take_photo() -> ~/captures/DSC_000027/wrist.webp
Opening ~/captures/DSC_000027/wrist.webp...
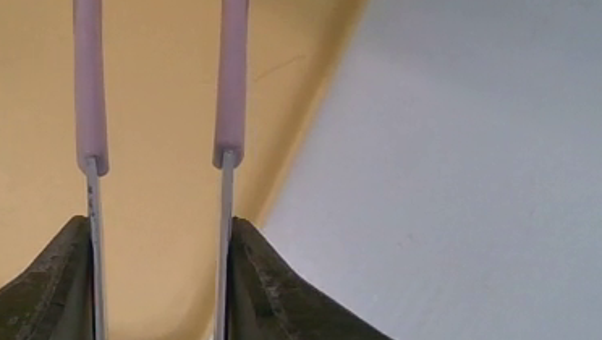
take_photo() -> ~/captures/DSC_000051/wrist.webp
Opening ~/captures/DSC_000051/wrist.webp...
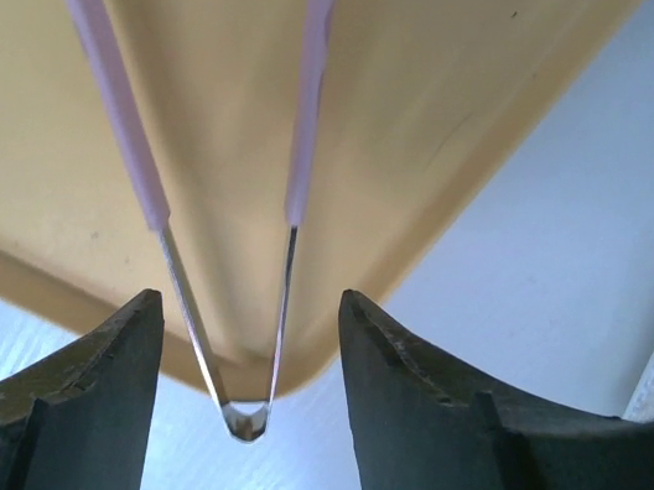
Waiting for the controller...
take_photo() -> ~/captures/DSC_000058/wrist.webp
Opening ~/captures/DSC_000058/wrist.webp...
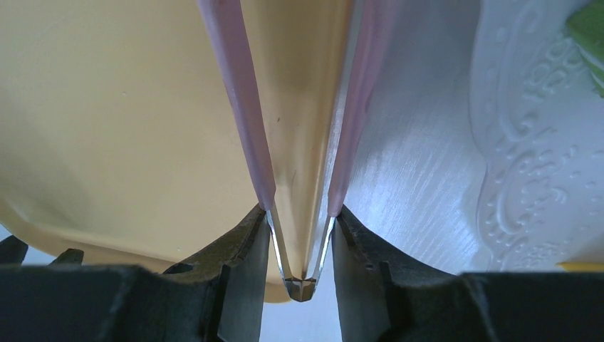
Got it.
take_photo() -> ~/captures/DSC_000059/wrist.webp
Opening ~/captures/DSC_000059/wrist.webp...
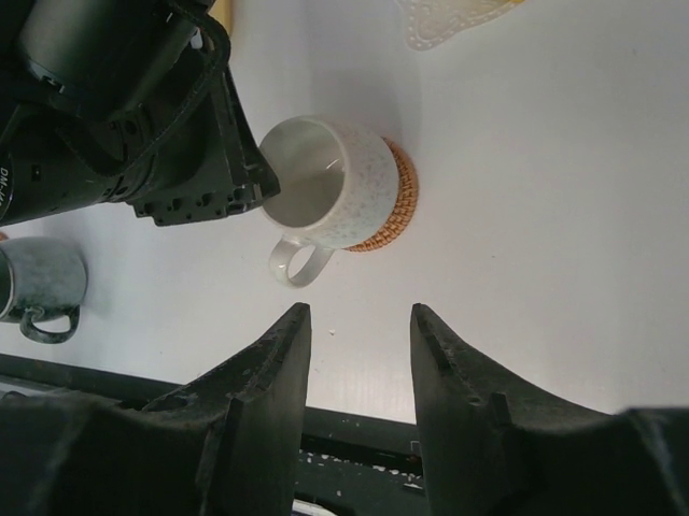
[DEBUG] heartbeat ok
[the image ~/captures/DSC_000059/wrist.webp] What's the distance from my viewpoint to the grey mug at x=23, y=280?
It's about 485 mm away.
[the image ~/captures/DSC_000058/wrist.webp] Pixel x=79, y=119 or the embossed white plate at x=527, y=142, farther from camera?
My answer is pixel x=79, y=119.
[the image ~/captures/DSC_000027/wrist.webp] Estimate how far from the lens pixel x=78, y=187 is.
About 226 mm.
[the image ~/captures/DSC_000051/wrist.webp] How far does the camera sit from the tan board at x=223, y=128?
Looks like 164 mm.
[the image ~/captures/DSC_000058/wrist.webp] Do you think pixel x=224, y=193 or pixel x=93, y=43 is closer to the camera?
It's pixel x=93, y=43.
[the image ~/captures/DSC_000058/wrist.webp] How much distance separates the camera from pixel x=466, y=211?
Pixel x=466, y=211 sits about 147 mm away.
